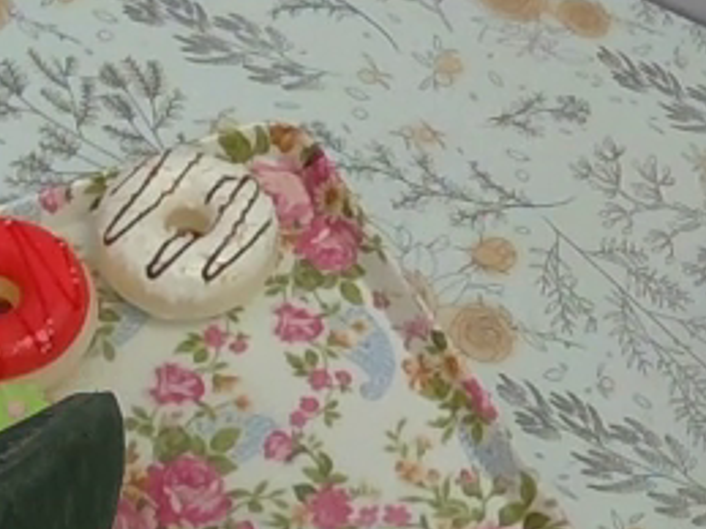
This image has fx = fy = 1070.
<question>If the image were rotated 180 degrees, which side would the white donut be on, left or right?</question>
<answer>right</answer>
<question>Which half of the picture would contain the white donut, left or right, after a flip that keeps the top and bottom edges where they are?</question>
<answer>right</answer>
